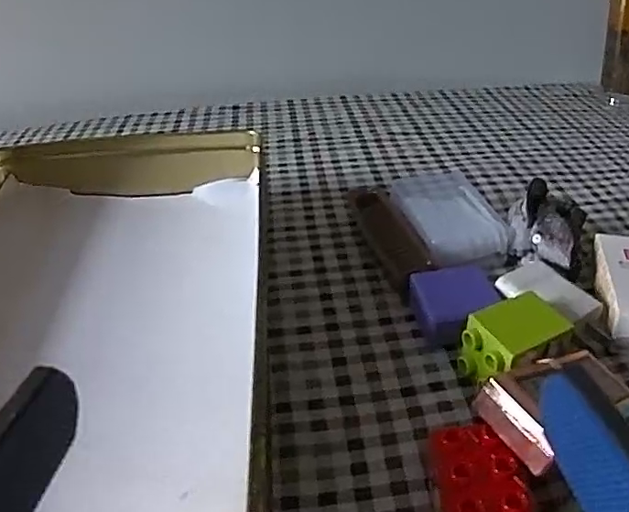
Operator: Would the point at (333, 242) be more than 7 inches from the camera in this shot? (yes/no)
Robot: Yes.
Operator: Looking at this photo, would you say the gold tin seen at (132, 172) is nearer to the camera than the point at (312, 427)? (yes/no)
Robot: No.
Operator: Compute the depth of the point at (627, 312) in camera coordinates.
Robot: Roughly 236 millimetres from the viewpoint.
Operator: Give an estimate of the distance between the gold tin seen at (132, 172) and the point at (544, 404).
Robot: Best guess: 327 millimetres.
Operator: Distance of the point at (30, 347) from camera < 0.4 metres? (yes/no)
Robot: Yes.
